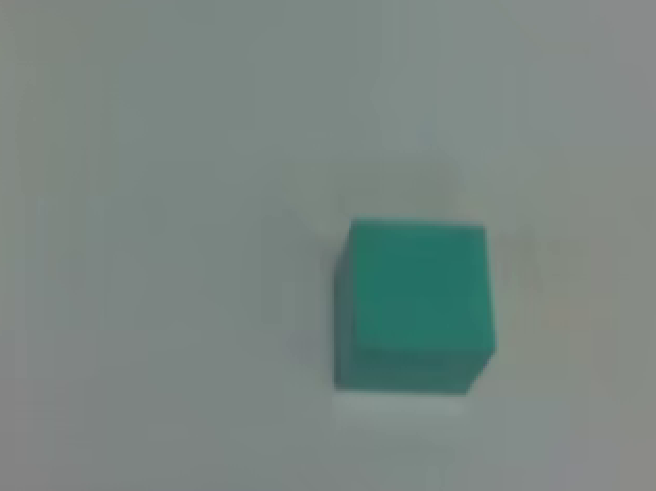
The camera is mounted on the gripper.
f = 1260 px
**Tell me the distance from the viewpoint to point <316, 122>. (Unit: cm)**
43.2 cm

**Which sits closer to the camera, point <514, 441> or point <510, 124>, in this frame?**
point <514, 441>

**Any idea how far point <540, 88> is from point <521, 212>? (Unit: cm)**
5.4 cm

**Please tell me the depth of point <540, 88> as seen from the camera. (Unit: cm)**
45.1 cm

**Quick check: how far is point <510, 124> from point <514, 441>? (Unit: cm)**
11.6 cm

